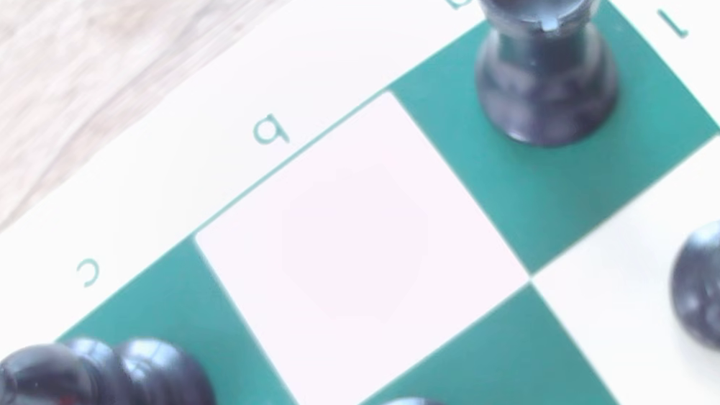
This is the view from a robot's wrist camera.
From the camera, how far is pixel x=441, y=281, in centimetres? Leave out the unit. 12.8
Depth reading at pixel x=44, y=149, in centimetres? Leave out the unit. 15.3
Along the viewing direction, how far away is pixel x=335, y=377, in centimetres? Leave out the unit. 12.8
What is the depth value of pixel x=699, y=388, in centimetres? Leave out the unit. 11.5
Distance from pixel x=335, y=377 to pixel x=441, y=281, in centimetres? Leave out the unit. 2.1
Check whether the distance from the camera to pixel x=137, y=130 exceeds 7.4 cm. Yes.
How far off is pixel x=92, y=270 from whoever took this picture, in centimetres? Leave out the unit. 14.2
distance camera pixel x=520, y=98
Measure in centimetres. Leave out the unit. 12.4
